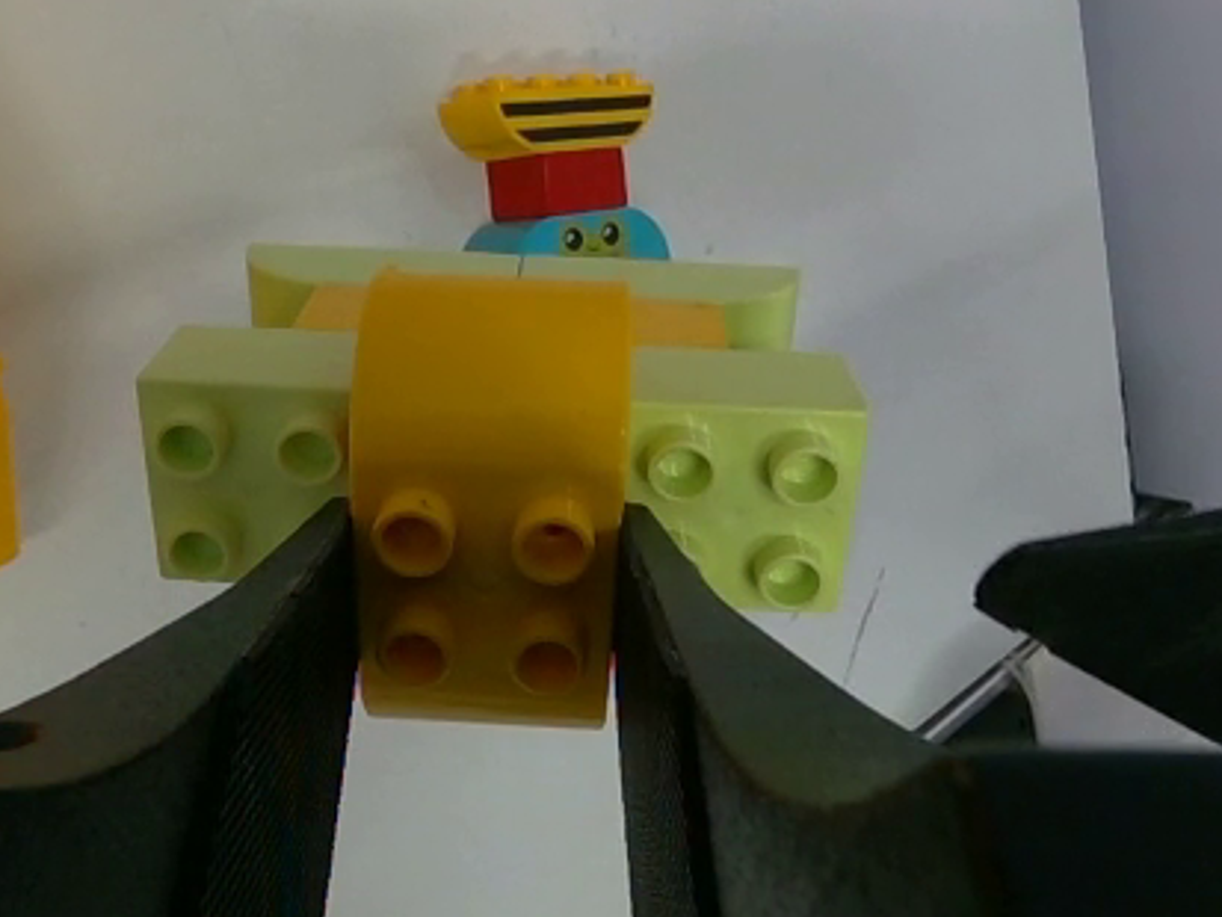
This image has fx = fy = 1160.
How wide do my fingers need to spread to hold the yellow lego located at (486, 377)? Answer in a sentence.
The real-world width of the yellow lego located at (486, 377) is close to 3.2 cm.
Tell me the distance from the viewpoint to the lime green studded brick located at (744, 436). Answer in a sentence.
The camera is separated from the lime green studded brick located at (744, 436) by 14.7 cm.
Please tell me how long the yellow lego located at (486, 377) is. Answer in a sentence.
The real-world length of the yellow lego located at (486, 377) comes to approximately 5.5 cm.
